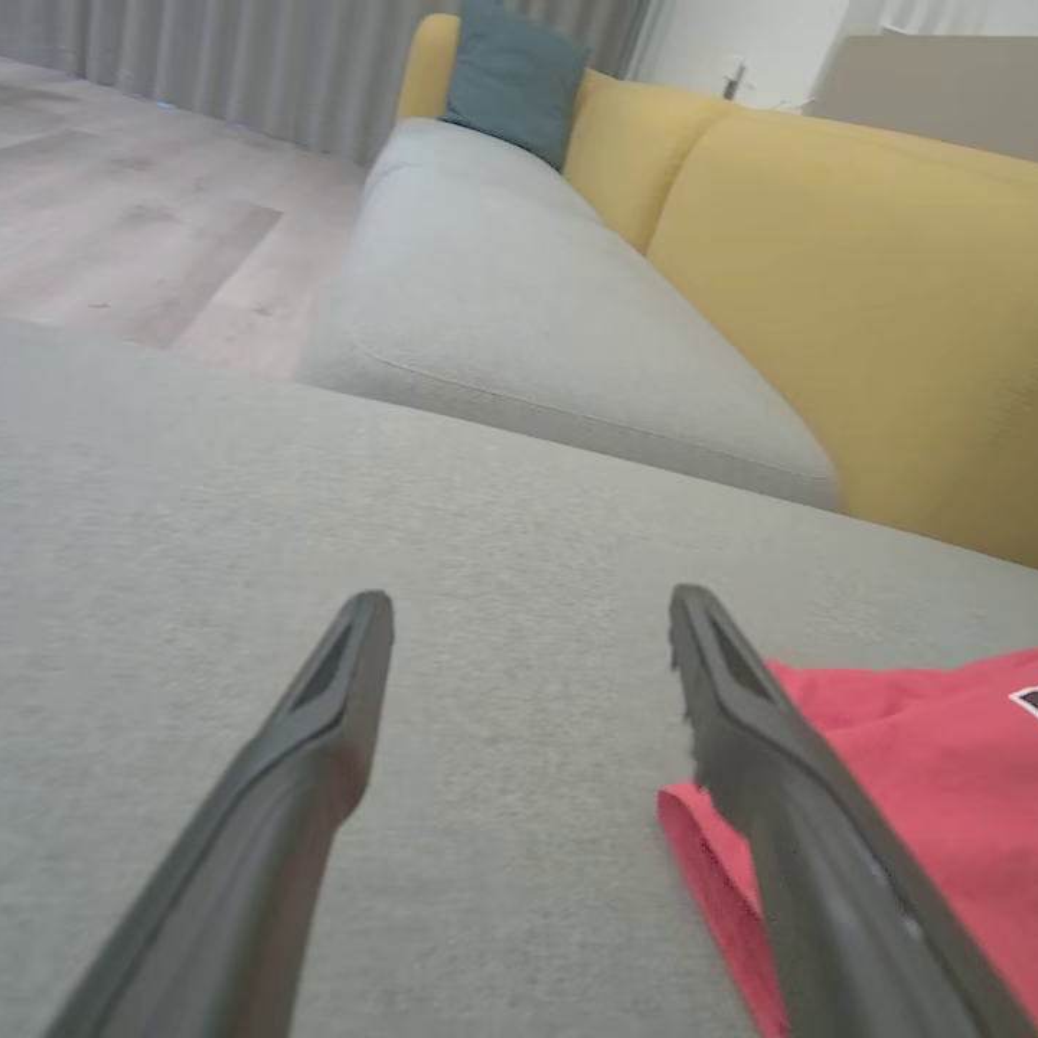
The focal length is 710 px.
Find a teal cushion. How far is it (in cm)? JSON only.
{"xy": [516, 77], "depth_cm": 238.2}
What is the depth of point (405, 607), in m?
0.28
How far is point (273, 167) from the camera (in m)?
2.65
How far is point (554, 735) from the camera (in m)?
0.25
